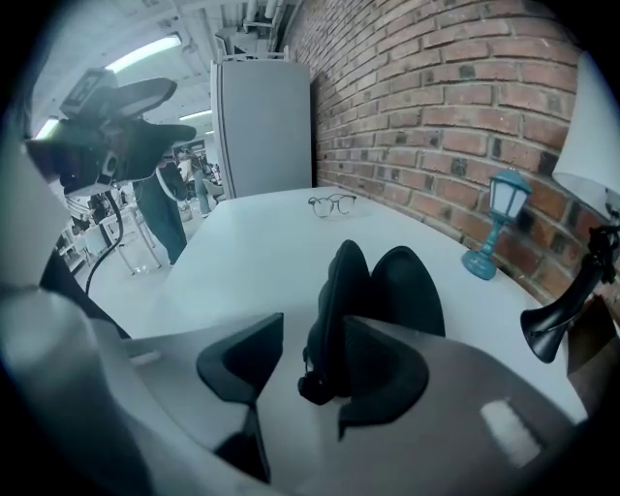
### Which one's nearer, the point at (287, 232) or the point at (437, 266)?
the point at (437, 266)

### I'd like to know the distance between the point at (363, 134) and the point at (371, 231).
42.6 centimetres

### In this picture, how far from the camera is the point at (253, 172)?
75.0 centimetres

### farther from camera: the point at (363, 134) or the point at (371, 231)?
the point at (363, 134)

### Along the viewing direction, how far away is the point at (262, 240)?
29.2 centimetres

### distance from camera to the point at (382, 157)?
43.2 centimetres

